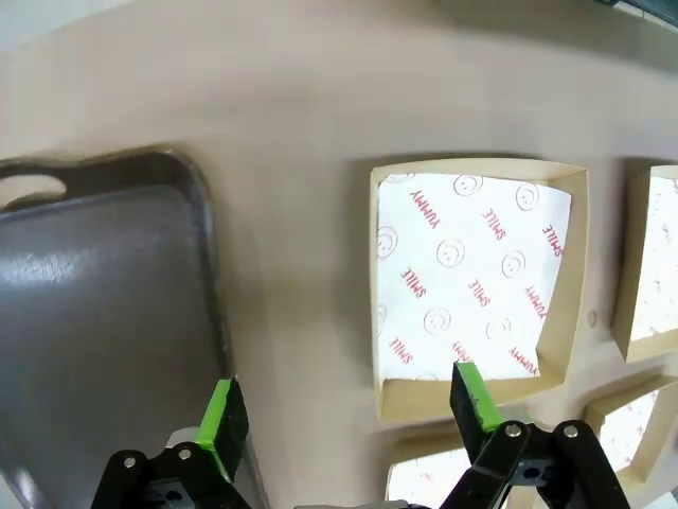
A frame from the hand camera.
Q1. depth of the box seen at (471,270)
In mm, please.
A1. roughly 227 millimeters

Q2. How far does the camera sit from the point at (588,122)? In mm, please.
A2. roughly 210 millimeters

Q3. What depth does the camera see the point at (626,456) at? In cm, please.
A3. roughly 29.0 centimeters

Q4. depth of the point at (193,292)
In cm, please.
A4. roughly 21.7 centimeters

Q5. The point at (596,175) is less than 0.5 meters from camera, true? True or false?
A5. true

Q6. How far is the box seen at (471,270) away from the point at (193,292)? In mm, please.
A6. roughly 170 millimeters

